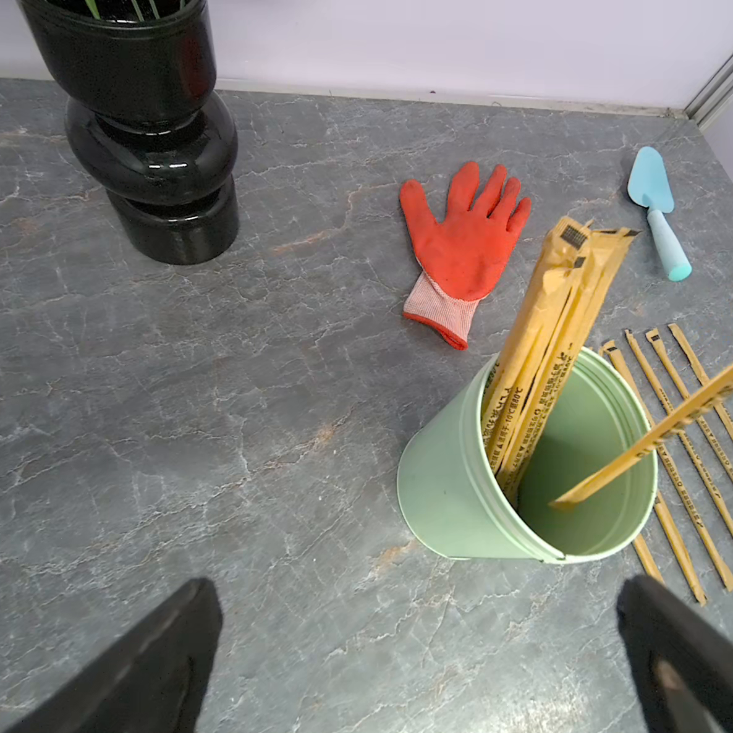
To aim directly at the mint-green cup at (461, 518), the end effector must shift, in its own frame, down.
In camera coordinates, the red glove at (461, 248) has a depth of 43 cm.
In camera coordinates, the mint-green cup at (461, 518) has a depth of 22 cm.
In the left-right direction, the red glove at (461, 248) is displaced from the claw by 5 cm to the right.
